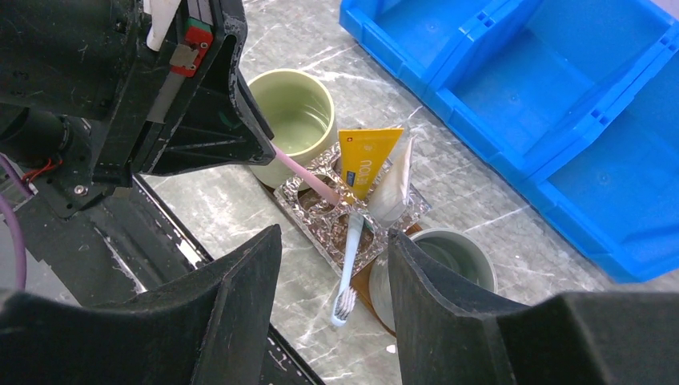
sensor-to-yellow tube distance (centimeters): 26
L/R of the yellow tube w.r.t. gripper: right
